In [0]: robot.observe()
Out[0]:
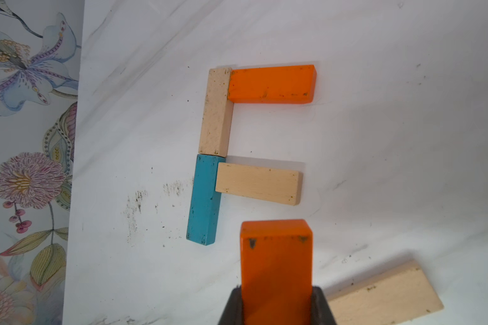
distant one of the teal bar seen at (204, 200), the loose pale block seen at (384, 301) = teal bar
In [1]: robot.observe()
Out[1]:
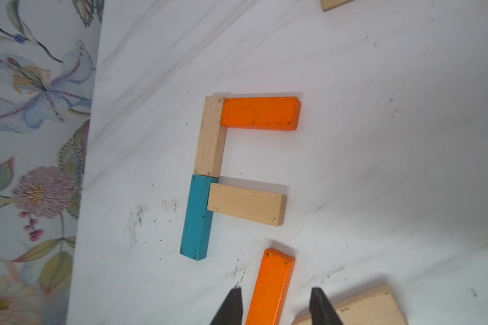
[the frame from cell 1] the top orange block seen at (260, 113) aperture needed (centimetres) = 3
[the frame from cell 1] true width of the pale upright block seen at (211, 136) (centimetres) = 3
